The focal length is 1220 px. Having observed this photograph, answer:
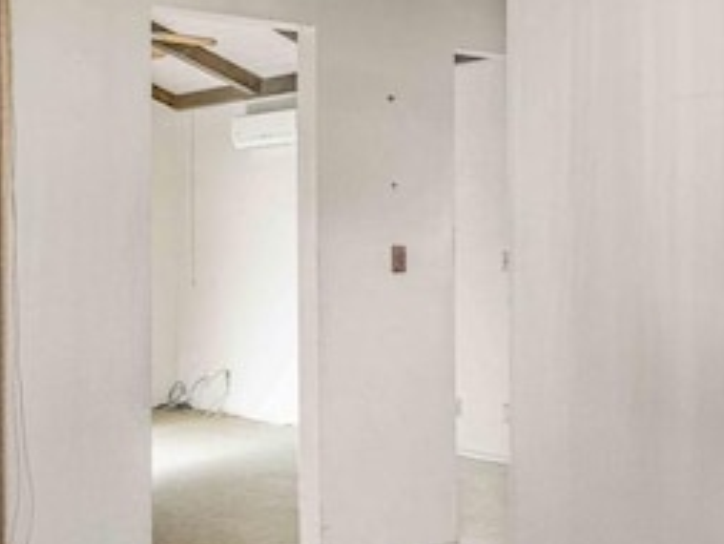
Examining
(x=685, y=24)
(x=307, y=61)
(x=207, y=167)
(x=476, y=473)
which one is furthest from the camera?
(x=207, y=167)

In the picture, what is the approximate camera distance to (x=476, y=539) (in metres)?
5.82

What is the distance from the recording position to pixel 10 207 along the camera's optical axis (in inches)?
160

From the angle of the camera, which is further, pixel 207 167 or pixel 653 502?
pixel 207 167

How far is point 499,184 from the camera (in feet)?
26.1

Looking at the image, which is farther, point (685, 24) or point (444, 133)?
point (444, 133)

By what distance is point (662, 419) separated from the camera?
3848 millimetres

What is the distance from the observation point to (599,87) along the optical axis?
4.05 metres

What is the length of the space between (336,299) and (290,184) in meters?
4.57

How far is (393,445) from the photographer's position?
5387 mm

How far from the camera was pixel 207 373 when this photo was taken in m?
10.4

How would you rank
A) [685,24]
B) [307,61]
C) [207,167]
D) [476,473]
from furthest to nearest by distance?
1. [207,167]
2. [476,473]
3. [307,61]
4. [685,24]

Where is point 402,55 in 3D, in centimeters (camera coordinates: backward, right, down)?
(-548, 17, -95)

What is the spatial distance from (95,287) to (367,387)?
1427 mm

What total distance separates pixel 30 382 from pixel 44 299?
297 mm

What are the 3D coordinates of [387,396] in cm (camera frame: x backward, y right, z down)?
(-538, 11, 55)

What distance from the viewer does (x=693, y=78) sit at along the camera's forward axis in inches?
149

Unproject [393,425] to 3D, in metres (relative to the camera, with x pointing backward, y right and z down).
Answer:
(-5.39, 0.13, 0.68)

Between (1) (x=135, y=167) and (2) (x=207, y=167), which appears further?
(2) (x=207, y=167)

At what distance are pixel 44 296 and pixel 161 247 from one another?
654 cm

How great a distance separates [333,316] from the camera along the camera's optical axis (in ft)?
17.0

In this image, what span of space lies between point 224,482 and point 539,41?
3762 mm

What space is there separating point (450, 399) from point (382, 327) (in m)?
0.52
